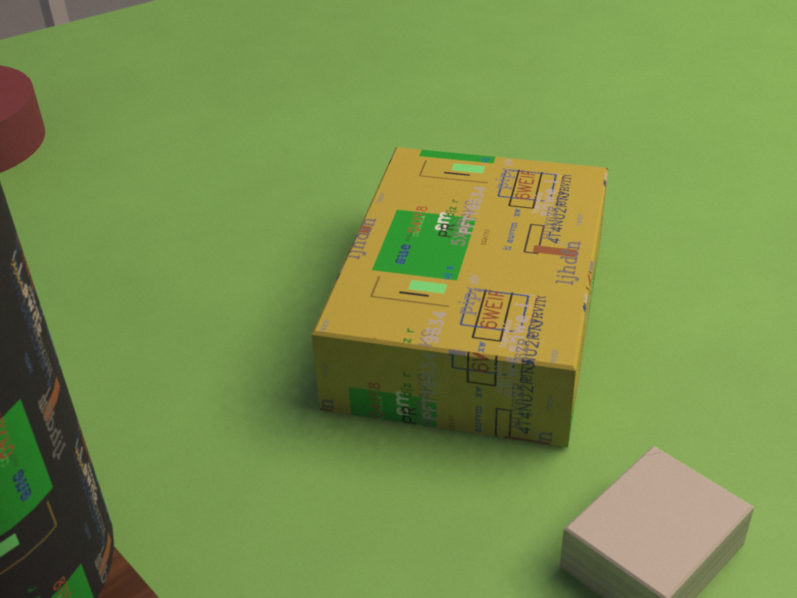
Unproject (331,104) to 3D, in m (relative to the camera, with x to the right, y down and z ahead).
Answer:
(-0.027, -0.077, 0.422)

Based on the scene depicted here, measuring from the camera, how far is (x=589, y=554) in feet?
0.781

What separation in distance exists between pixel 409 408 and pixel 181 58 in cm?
23.9

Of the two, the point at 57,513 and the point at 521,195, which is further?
the point at 521,195

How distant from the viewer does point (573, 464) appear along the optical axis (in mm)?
274

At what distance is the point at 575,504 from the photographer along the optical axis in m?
0.264

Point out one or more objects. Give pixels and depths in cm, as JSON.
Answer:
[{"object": "block", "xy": [655, 532], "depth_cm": 23.9}]

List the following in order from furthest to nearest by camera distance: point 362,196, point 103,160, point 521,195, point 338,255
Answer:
1. point 103,160
2. point 362,196
3. point 338,255
4. point 521,195

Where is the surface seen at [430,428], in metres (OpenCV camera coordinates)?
(0.009, 0.035, 0.286)

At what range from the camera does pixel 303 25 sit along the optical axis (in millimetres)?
478

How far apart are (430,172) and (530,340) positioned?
8.2 centimetres

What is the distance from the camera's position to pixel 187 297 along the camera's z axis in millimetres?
332

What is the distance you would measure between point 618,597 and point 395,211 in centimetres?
12.9

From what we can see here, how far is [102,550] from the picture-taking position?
0.240 meters

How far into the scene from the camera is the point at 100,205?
1.224 feet

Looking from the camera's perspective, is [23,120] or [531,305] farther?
[23,120]

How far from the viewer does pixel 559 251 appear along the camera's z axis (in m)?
0.295

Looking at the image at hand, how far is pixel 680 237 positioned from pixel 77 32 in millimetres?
290
